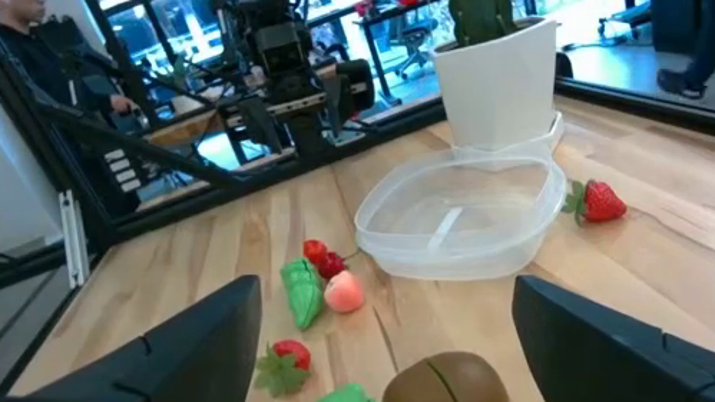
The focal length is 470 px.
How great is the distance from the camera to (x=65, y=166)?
672 millimetres

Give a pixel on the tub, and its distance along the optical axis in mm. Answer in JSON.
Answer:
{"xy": [463, 218], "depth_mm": 447}

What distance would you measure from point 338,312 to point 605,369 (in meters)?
0.309

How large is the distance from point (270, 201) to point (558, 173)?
0.407m

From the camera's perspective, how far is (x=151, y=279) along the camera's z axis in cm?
55.1

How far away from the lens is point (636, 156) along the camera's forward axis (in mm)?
448

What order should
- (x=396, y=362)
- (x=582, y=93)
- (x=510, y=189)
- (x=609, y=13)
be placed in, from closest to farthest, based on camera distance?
(x=396, y=362), (x=510, y=189), (x=582, y=93), (x=609, y=13)

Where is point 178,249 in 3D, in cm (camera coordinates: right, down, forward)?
(-24.0, 6.6, 61.8)

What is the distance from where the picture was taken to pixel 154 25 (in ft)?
11.879

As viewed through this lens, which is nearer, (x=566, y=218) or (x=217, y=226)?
(x=566, y=218)

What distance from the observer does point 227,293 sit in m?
0.092

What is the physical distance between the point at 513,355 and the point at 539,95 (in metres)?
0.323

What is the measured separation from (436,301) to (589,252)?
120 mm

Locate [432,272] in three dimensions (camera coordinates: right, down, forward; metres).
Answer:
(0.057, 0.055, 0.355)

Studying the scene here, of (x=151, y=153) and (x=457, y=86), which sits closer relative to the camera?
(x=457, y=86)

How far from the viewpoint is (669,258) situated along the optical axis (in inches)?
12.28

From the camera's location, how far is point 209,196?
73.3cm

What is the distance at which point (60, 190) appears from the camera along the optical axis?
0.679m
